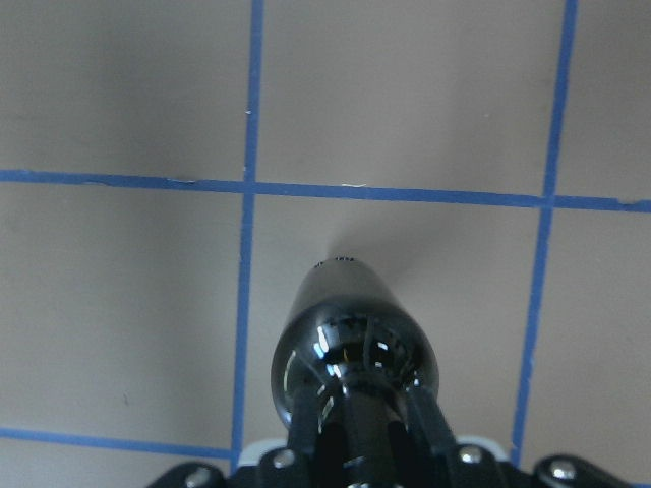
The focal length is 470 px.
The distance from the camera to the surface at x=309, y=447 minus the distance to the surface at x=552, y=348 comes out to -269 millimetres.
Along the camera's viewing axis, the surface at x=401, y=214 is 386 millimetres out.
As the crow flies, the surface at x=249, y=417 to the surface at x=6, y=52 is 376 millimetres.
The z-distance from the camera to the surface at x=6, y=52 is 394 millimetres.
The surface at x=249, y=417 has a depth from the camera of 416 millimetres.
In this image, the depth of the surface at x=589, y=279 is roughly 381 millimetres.
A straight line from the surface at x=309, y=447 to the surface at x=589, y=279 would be 338 millimetres long.
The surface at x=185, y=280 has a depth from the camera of 406 millimetres.
